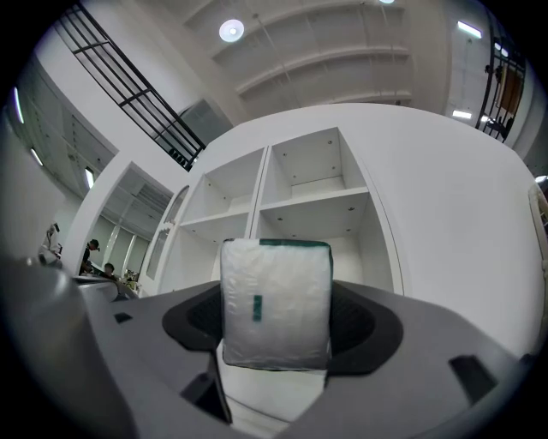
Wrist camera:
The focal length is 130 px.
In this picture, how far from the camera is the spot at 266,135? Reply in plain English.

I'd say 44.9in.

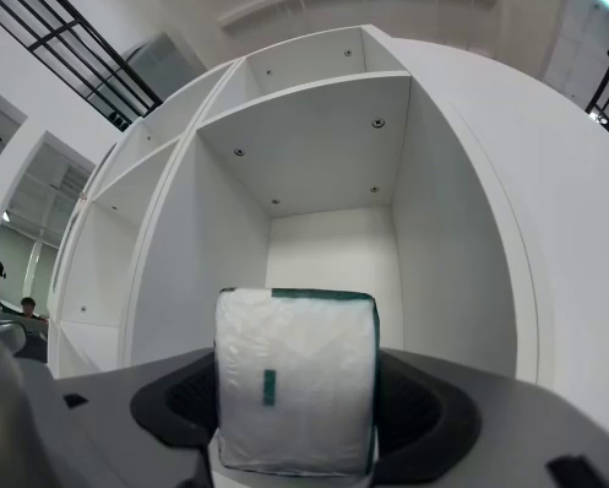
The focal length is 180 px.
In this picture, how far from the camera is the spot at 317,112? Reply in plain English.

I'd say 7.4in.

